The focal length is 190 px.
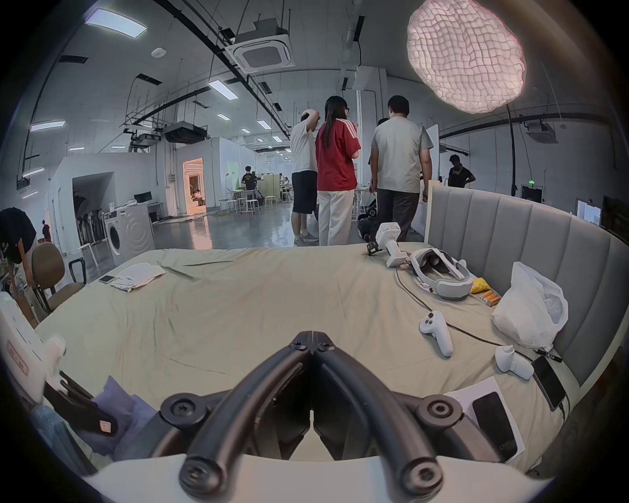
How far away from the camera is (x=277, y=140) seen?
6342 millimetres

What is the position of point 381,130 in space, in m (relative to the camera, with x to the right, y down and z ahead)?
(0.541, -0.980, 1.238)

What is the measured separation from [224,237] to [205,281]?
274.9 centimetres

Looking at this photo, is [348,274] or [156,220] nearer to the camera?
[348,274]

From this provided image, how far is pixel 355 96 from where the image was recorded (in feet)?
15.83

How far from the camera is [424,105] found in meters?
4.52

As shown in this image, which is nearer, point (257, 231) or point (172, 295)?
point (172, 295)

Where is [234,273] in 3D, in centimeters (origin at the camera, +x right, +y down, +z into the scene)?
(-32.0, 8.6, 69.8)

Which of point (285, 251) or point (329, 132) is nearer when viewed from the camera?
point (285, 251)

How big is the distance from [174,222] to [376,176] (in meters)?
5.95

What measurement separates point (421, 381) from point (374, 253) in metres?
0.67

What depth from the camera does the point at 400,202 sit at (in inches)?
52.74

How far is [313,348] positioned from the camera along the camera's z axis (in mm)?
85

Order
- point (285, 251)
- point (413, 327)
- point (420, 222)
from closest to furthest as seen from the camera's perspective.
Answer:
point (413, 327) → point (285, 251) → point (420, 222)

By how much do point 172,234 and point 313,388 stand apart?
476.1 centimetres

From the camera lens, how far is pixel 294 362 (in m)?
0.07

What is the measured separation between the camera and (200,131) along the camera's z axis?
489.6 centimetres

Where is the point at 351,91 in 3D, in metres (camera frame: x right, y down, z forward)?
(1.241, -5.479, 4.706)

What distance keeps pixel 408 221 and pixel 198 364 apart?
156.7cm

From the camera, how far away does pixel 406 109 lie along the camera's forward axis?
112.0 cm

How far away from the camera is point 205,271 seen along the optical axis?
70.2cm

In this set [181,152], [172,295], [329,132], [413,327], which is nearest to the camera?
[413,327]

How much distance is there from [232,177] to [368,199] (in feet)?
16.80
